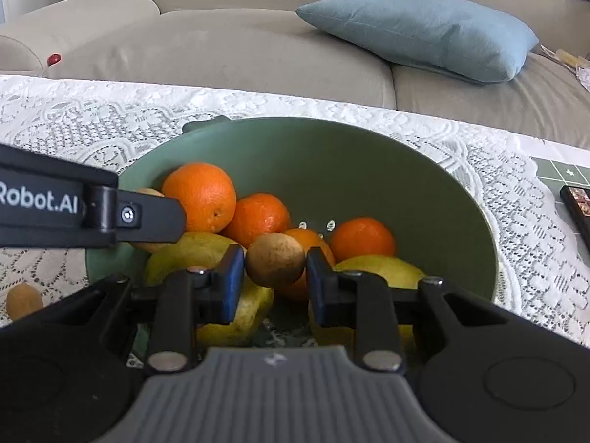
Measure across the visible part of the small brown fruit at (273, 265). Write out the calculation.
Real span ~ 2.1 cm
Edges: (267, 287), (282, 234)
Apparent span = sqrt((282 - 267)**2 + (287 - 234)**2) = 55 px
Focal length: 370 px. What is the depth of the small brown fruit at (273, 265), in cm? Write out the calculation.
Distance = focal length * real span / apparent span = 370 * 2.1 / 55 = 14.1 cm
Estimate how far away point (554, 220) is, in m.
0.285
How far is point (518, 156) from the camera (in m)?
0.384
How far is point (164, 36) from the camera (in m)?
0.740
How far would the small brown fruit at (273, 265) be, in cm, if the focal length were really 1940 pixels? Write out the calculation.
Distance = focal length * real span / apparent span = 1940 * 2.1 / 55 = 74.1 cm
